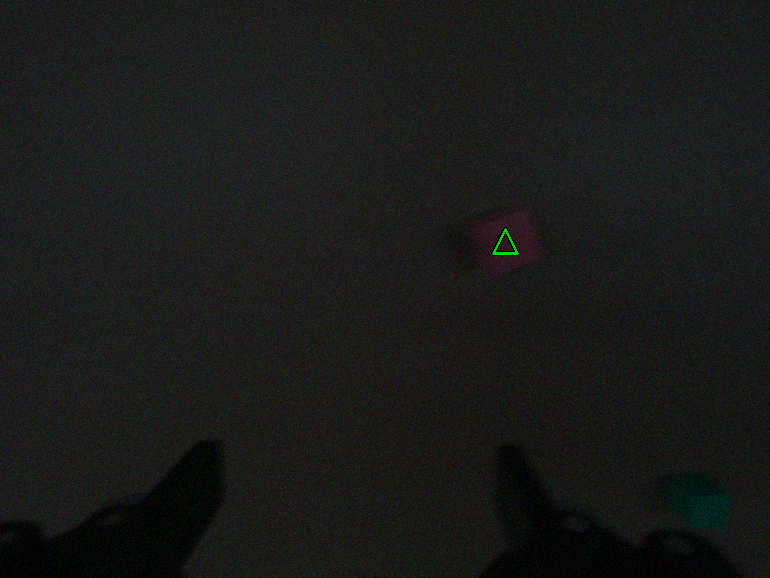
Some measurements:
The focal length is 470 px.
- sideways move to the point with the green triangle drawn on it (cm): 13.9 right
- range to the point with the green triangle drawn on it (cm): 51.7
